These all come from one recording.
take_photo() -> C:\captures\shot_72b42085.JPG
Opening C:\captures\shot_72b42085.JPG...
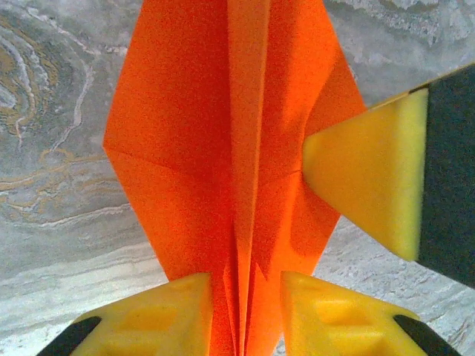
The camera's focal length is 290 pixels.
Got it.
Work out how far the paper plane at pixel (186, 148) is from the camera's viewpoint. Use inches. That's 4.1 in.
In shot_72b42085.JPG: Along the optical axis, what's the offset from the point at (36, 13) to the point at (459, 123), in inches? My estimate is -1.6 in.
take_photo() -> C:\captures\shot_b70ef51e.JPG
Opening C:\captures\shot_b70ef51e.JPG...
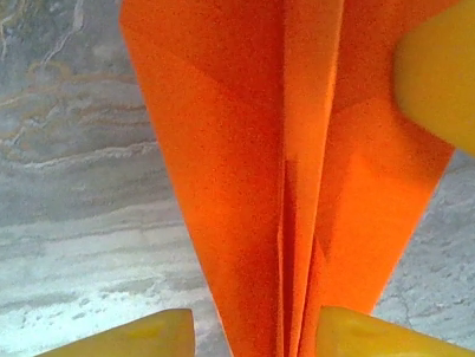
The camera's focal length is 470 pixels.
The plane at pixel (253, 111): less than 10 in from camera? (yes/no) Yes
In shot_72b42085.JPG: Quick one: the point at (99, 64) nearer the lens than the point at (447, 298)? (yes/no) Yes
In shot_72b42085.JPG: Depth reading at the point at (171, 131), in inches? Estimated at 4.0 in.
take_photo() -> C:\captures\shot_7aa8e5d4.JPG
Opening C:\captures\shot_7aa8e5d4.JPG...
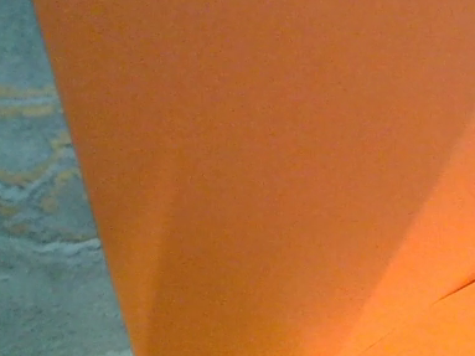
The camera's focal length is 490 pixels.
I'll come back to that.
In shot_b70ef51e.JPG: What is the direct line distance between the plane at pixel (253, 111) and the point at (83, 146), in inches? Best guess: 1.8 in.
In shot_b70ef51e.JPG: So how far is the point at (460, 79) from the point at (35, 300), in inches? Roughly 4.4 in in a straight line.
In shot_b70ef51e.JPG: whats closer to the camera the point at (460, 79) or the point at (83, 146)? The nearer one is the point at (460, 79).
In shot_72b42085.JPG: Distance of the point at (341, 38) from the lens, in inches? That's 5.0 in.
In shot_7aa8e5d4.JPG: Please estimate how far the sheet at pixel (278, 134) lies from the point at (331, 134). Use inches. Around 0.5 in, point to point.
